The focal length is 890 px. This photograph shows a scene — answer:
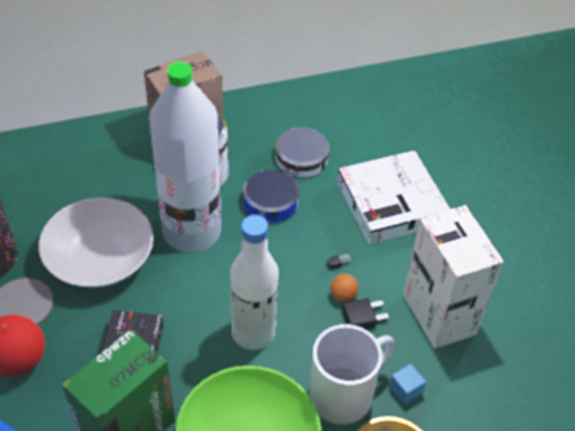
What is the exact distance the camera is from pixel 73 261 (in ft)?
4.204

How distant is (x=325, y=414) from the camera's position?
113.0 centimetres

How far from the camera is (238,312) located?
3.760 feet

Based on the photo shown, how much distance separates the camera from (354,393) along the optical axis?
1075 mm

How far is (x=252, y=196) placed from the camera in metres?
1.334

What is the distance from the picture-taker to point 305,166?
138.5 centimetres

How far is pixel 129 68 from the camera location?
2.843 meters
